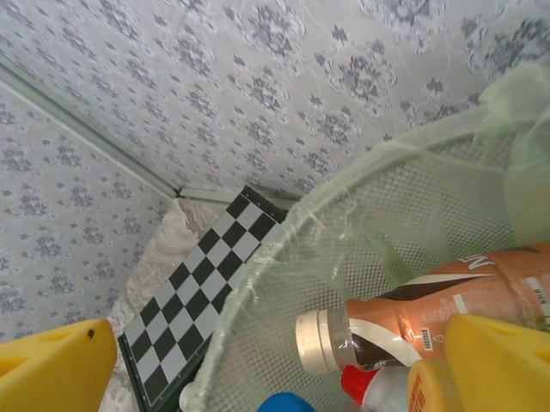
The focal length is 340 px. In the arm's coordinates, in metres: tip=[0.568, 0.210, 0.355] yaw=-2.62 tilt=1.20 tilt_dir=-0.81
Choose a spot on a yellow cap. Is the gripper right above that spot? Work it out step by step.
Yellow cap: at (314, 343)
Spot straight below the gripper: (397, 397)
Error right in the image ~ -0.026 m
Error up in the image ~ 0.022 m
Image right, in the arm's axes = (cos(yaw), sin(yaw)) = (cos(-2.62), sin(-2.62)) = (-0.867, -0.498)
Image up, in the arm's axes = (-sin(yaw), cos(yaw)) = (0.498, -0.867)
Move = error right * image right + error up * image up = -0.026 * (-0.867, -0.498) + 0.022 * (0.498, -0.867) = (0.033, -0.006) m
Target = tip + move = (0.568, 0.210) + (0.033, -0.006) = (0.601, 0.204) m
Distance to move = sqrt(0.033**2 + (-0.006)**2) = 0.034 m
Lined up (within 0.02 m)? 0.034 >= 0.02, so no
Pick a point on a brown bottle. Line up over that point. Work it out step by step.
Brown bottle: at (396, 328)
Spot straight below the gripper: (397, 397)
Error right in the image ~ 0.014 m
Error up in the image ~ 0.024 m
Image right, in the arm's axes = (cos(yaw), sin(yaw)) = (cos(-2.62), sin(-2.62)) = (-0.867, -0.498)
Image up, in the arm's axes = (-sin(yaw), cos(yaw)) = (0.498, -0.867)
Move = error right * image right + error up * image up = 0.014 * (-0.867, -0.498) + 0.024 * (0.498, -0.867) = (0.000, -0.028) m
Target = tip + move = (0.568, 0.210) + (0.000, -0.028) = (0.568, 0.182) m
Distance to move = sqrt(0.000**2 + (-0.028)**2) = 0.028 m
Lined up to begin with (within 0.02 m)? 0.028 >= 0.02, so no
